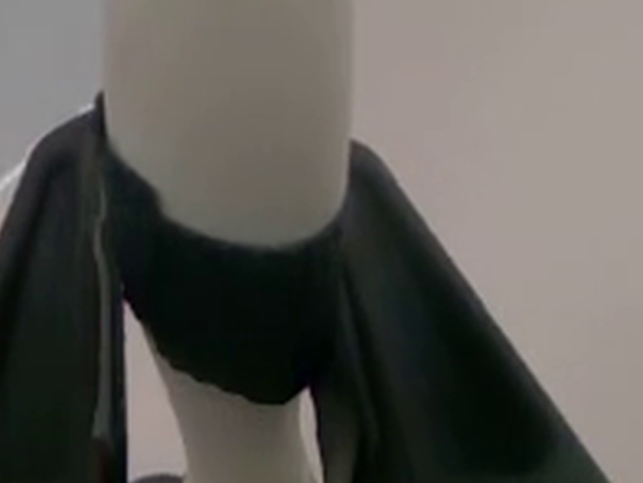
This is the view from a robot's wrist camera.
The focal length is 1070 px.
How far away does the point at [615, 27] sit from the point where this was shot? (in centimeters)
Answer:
56.8 centimeters from the camera.
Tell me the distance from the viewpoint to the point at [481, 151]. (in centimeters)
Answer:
Its depth is about 56.9 centimeters.
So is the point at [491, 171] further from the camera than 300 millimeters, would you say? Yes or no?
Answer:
yes
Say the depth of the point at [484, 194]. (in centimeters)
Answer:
It's about 55.4 centimeters away.
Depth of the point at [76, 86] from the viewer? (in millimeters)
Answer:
The point at [76, 86] sits about 626 millimeters away.
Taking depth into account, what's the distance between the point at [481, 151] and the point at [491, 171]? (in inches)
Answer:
Roughly 0.5 inches.
